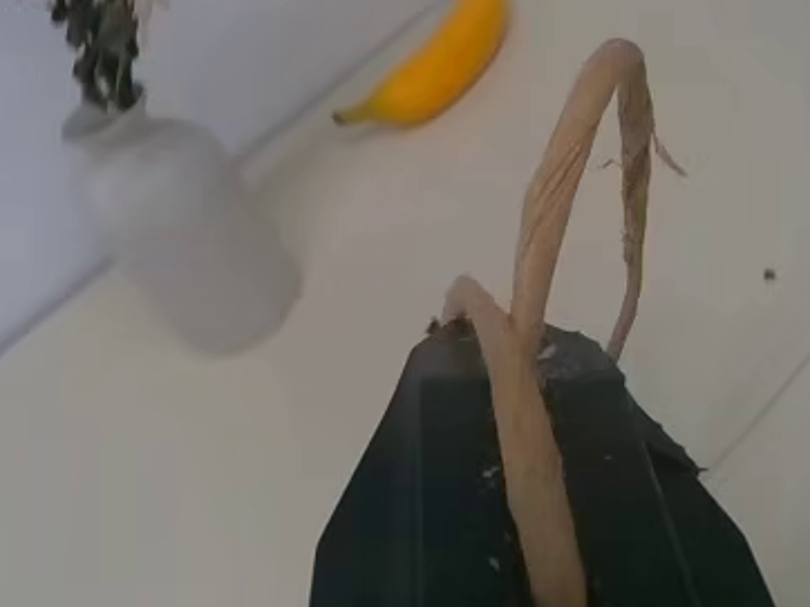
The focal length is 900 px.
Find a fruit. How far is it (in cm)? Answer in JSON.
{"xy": [435, 77], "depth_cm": 56.4}
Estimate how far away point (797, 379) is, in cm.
33.8
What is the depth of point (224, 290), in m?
0.471
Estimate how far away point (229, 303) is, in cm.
47.4
